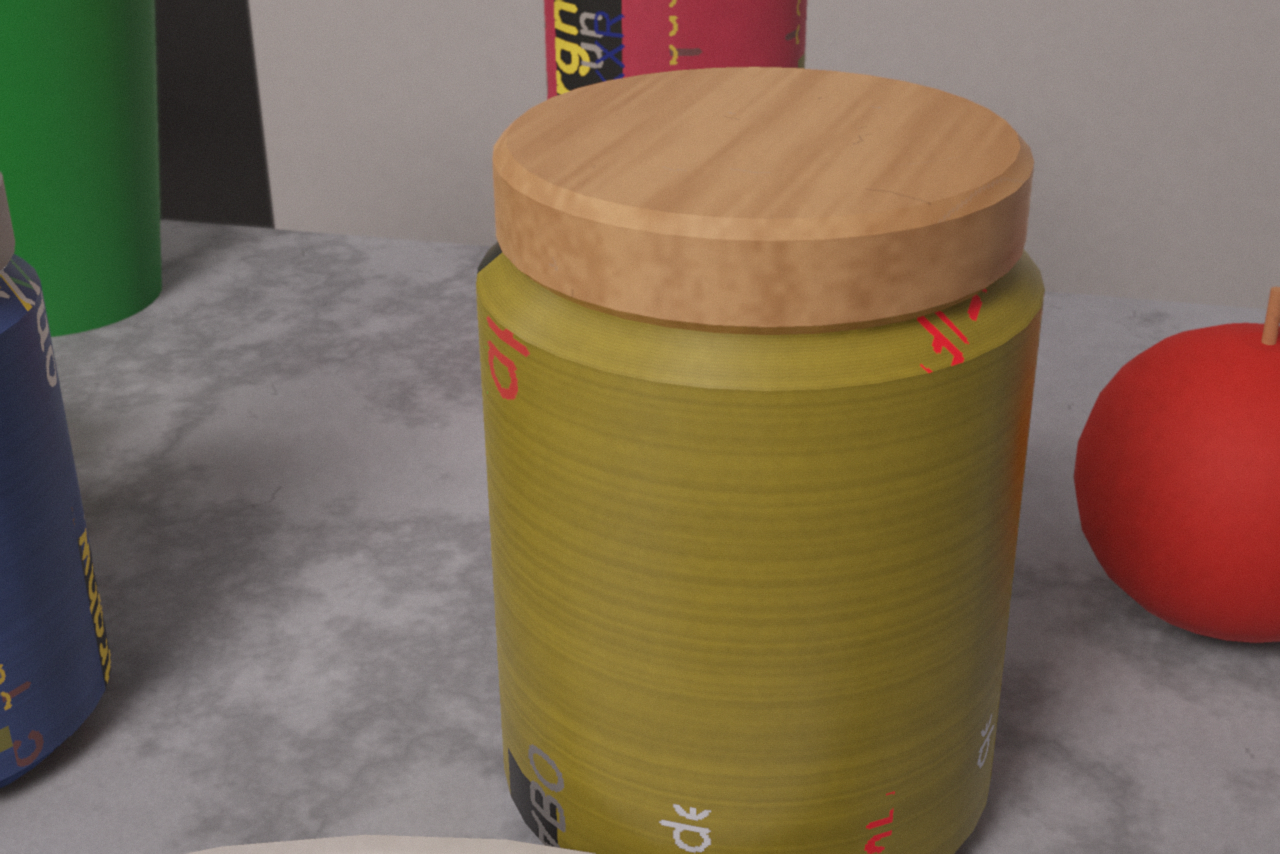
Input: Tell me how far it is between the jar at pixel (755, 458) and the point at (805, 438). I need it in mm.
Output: 7
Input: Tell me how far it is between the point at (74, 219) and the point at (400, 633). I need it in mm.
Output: 178
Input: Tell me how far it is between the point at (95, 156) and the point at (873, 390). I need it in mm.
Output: 287
